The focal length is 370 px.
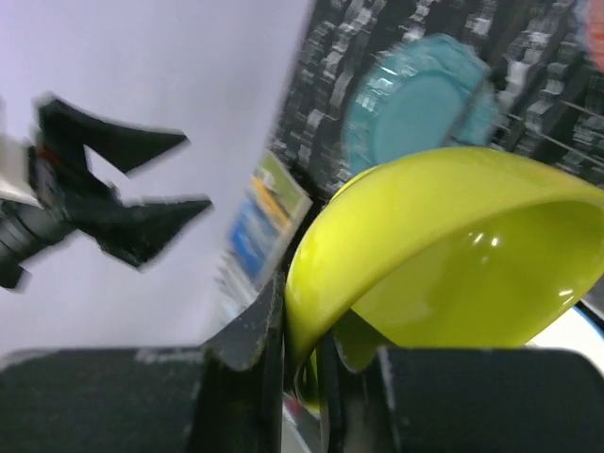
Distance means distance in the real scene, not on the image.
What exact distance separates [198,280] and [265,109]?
399 mm

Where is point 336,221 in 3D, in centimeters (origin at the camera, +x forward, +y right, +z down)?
(10.1, 0.8, -0.3)

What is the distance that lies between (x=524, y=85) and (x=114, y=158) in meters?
0.413

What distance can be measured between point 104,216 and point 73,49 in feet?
1.204

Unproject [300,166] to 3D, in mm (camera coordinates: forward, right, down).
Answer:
(637, -9, -110)

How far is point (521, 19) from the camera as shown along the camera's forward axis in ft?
1.206

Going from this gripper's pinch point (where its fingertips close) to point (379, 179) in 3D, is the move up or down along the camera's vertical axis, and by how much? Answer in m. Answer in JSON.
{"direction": "up", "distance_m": 0.033}

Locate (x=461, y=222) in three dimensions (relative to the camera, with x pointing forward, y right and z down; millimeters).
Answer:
(80, 34, -2)

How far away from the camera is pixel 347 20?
0.563 m

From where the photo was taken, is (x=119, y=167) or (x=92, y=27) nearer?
(x=119, y=167)

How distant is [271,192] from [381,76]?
0.264 meters

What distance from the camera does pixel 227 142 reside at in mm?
689

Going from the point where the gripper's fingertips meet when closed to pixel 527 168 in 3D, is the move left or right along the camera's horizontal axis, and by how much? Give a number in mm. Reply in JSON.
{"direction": "right", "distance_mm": 57}

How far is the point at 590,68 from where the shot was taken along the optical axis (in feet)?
1.055

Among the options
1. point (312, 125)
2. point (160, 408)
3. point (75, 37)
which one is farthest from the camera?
point (312, 125)

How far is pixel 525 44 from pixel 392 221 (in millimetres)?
385

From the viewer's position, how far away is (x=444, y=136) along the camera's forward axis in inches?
16.53

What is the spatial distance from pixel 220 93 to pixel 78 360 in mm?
663

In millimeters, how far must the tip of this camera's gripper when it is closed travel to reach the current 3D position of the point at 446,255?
65

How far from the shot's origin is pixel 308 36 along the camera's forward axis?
0.637 m

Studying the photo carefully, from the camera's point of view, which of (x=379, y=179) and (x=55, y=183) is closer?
(x=379, y=179)

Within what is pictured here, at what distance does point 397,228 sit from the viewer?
8.6cm

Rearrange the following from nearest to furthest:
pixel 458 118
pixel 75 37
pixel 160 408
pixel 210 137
pixel 160 408, pixel 458 118, pixel 75 37, pixel 210 137

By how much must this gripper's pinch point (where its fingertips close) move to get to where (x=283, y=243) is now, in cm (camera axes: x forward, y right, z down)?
(46.1, -3.5, 0.1)

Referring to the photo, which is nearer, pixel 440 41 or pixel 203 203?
pixel 203 203

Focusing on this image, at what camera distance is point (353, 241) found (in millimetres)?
92

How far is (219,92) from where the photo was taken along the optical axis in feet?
2.073
